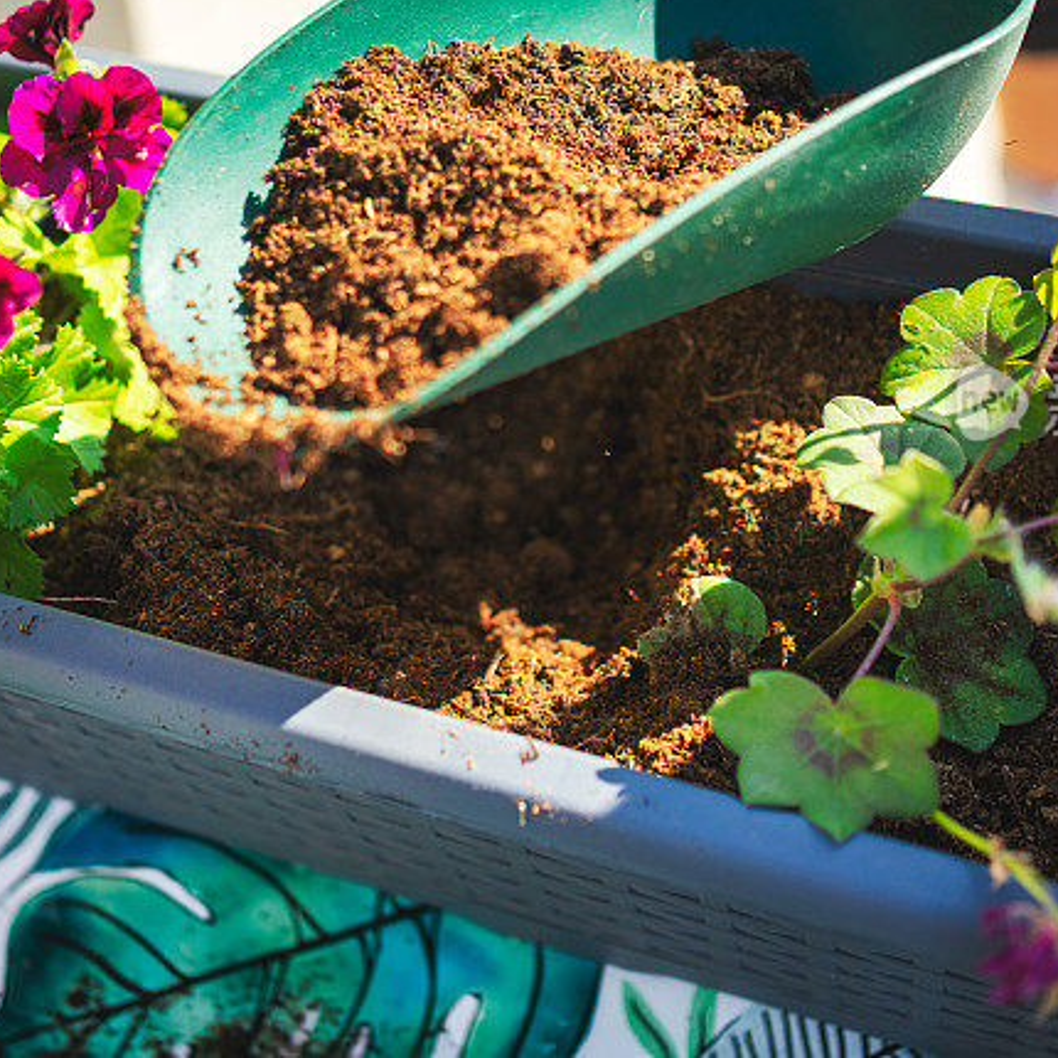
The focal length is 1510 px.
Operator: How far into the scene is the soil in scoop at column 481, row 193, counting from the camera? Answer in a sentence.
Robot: The distance between the lens and the soil in scoop at column 481, row 193 is 0.358 metres.
